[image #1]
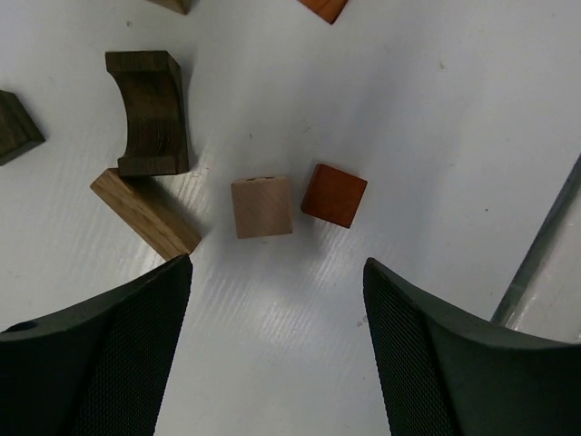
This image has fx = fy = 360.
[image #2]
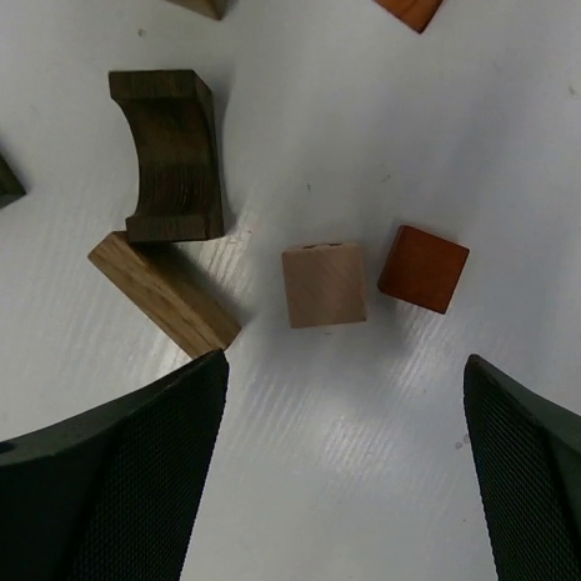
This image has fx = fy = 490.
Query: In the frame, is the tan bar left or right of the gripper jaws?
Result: left
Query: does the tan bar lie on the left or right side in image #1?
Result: left
